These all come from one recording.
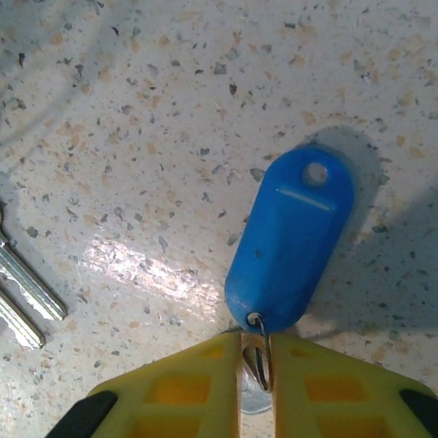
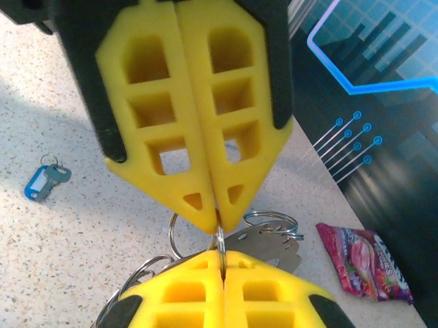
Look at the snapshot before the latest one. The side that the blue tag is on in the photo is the right.
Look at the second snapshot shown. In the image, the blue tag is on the left.
